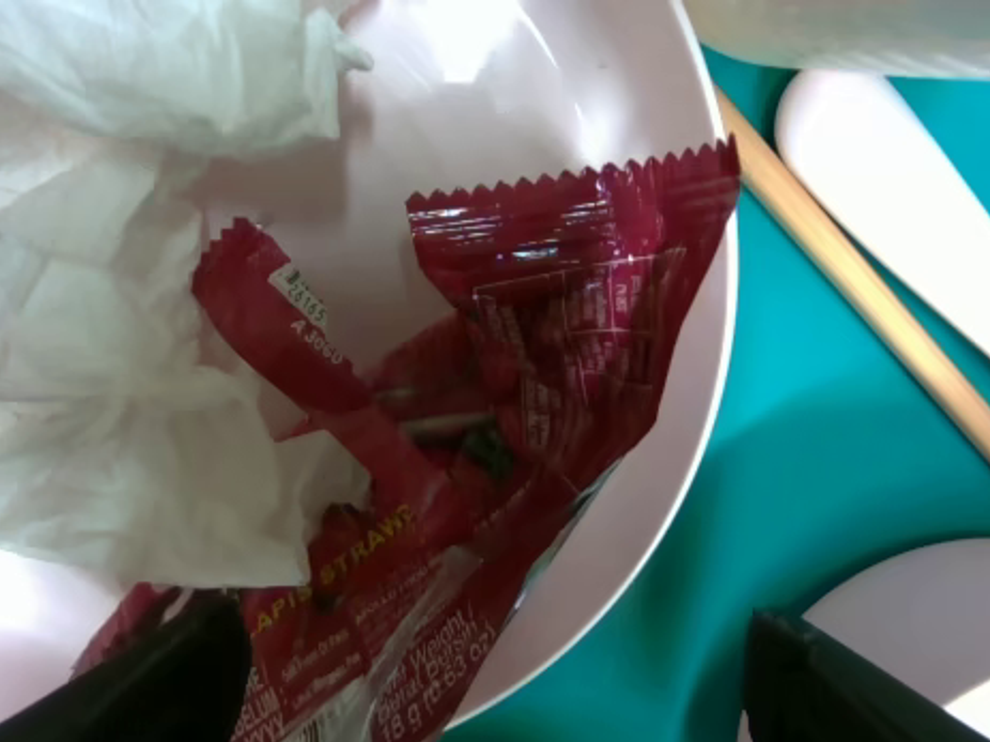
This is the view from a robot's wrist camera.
Query: If you had to point to where the plate located at <670, 129> isn't, would you point left or right of centre?
Result: Left.
Query: If the picture were rotated 90 degrees to the right, would the wrappers located at <529, 366> sit above or below the stick located at <903, 341>?
Result: Above.
Query: If the photo were rotated 360 degrees, which side would the plate located at <670, 129> end up on, left or right?
Result: Right.
Query: Reading the objects left to right like words in a sentence, does the stick located at <903, 341> come before or after the wrappers located at <529, 366>?
Result: After.
